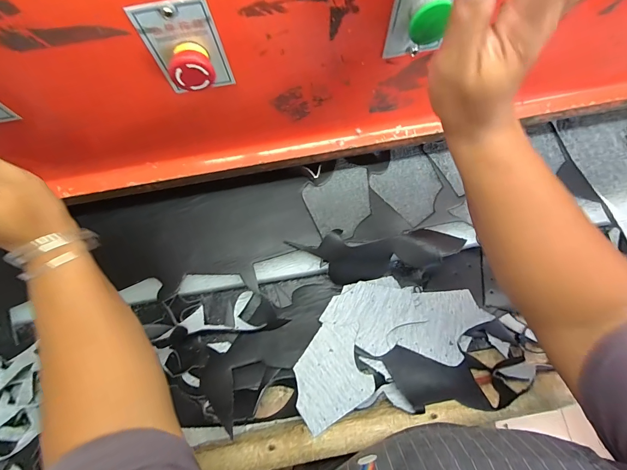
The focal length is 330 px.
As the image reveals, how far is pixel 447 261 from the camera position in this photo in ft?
1.633

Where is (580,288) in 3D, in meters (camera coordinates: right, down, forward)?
(0.216, 0.043, 0.264)

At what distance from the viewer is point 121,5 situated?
0.242m

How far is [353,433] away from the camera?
39.8 cm

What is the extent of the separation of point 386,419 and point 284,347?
0.157 metres

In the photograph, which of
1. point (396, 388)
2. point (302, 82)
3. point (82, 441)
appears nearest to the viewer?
point (82, 441)

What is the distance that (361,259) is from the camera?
0.472 metres

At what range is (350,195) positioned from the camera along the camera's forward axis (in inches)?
19.85

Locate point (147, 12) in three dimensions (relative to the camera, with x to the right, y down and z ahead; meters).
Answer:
(-0.128, -0.170, 0.251)

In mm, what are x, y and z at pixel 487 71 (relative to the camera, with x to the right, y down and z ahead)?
(109, -103, 206)

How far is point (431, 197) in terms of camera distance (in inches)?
19.69

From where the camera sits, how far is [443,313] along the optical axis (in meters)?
0.462

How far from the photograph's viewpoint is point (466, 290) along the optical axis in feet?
1.537

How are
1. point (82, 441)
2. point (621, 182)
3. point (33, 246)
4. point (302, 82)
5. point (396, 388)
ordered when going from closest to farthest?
1. point (82, 441)
2. point (33, 246)
3. point (302, 82)
4. point (396, 388)
5. point (621, 182)

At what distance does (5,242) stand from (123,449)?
0.618 feet

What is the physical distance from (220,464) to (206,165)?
14.58 inches

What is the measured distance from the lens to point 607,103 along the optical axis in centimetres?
45.9

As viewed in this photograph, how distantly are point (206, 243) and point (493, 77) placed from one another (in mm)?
420

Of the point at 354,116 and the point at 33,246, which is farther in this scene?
the point at 354,116

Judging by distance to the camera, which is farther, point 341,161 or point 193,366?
point 341,161

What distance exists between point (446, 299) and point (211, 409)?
13.79 inches

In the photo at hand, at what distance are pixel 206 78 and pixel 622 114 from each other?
64.3 cm
